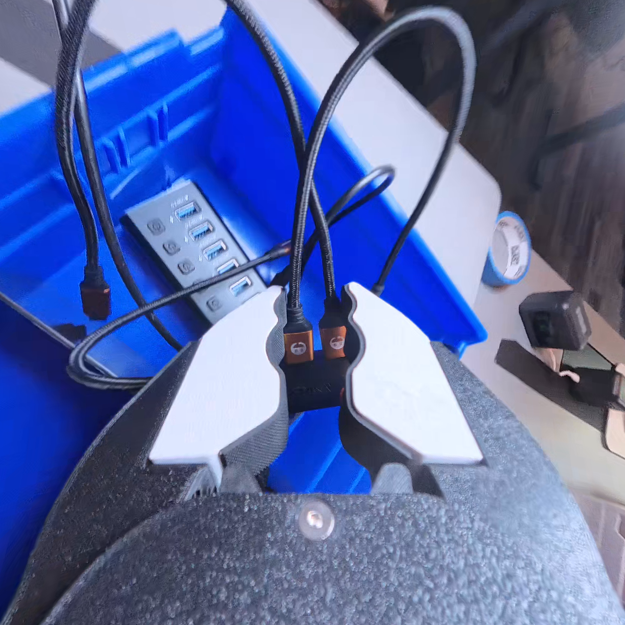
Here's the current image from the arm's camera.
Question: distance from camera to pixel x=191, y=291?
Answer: ~15.2 cm

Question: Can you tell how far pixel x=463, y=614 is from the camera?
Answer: ~4.1 cm

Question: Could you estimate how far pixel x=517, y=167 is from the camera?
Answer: ~165.0 cm

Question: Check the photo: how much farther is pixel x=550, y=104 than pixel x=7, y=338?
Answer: ~163.7 cm

